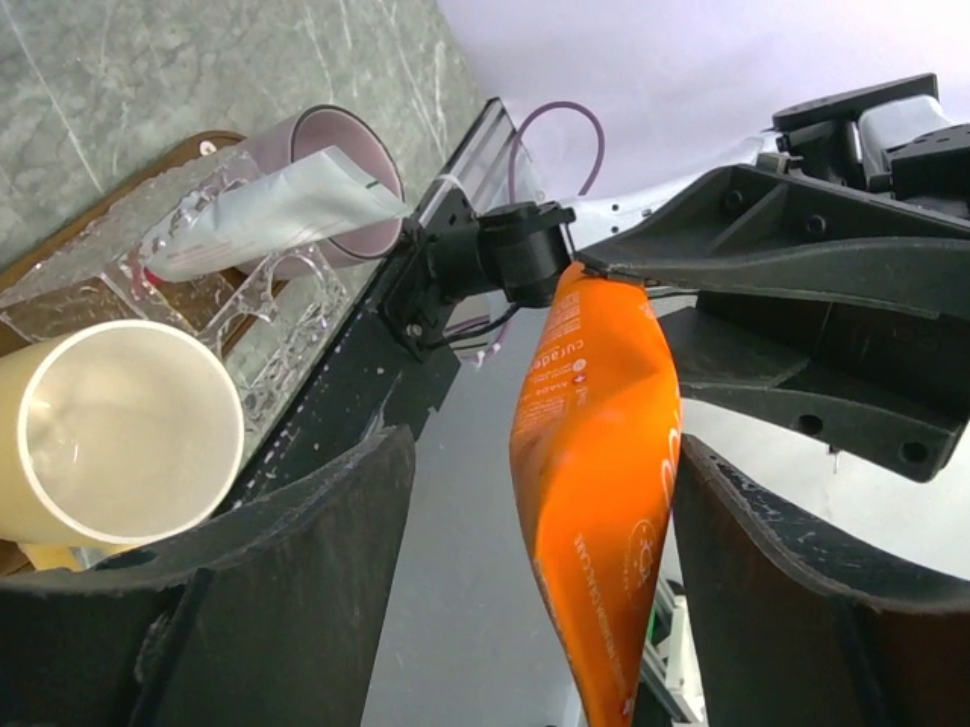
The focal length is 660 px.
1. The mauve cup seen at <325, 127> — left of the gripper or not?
Yes
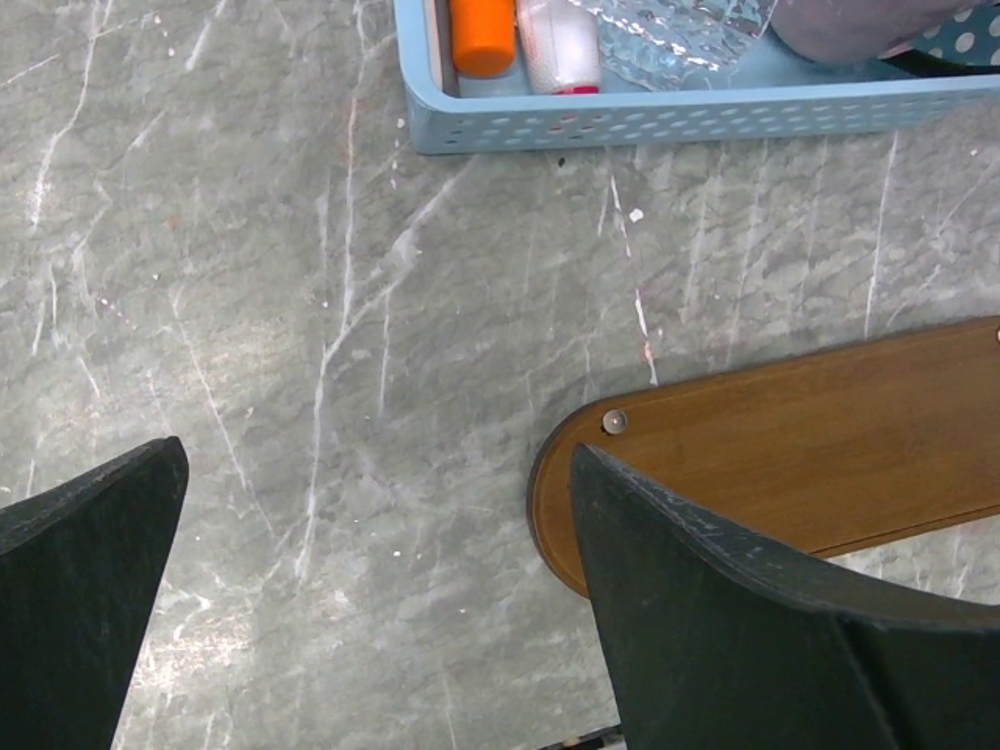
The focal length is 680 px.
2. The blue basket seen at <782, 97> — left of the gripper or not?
No
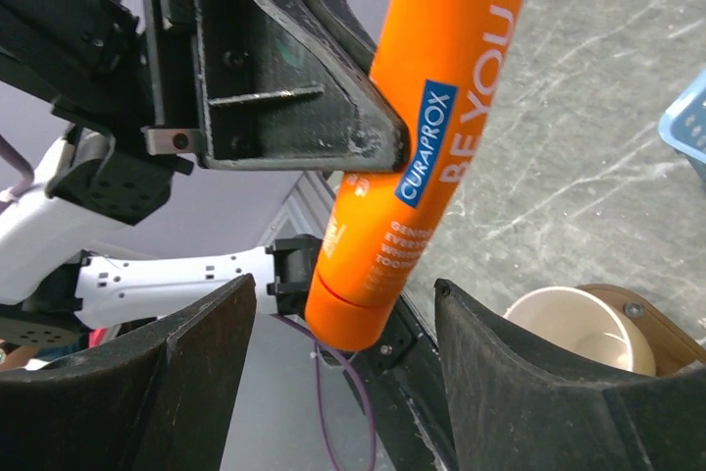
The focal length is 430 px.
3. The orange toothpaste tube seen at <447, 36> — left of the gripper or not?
No
